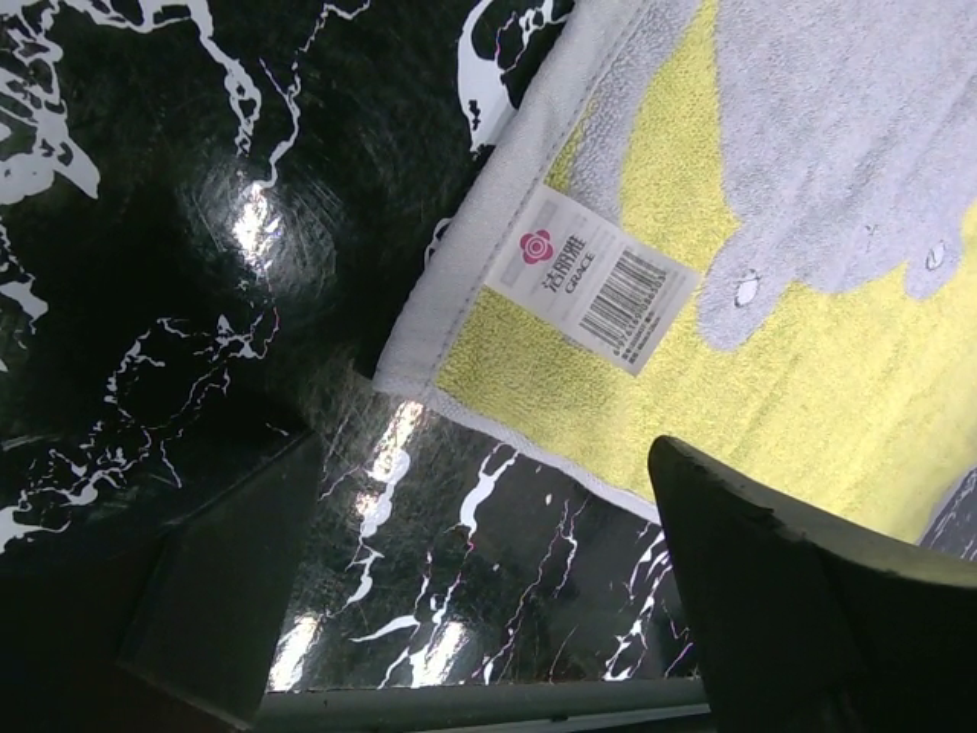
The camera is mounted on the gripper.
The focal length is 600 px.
Measured from the fingertips, the white label is 2in away.
To center on the towel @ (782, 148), the arm must translate right.
To be level with the towel, the gripper must still advance 4in.
